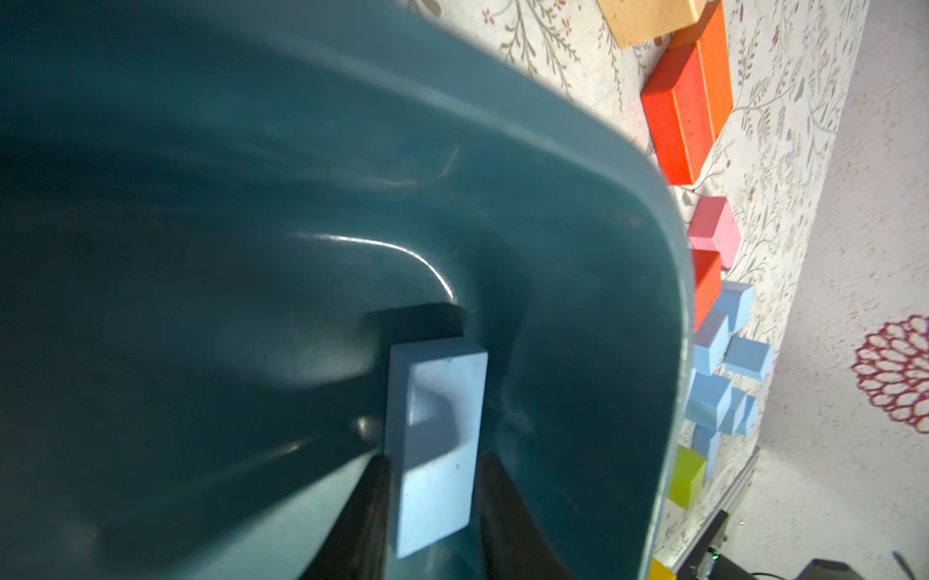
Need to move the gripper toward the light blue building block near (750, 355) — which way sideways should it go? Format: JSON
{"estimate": "right"}
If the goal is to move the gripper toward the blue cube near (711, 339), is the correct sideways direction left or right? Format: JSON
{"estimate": "right"}
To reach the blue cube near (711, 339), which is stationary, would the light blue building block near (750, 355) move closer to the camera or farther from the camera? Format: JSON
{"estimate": "closer"}
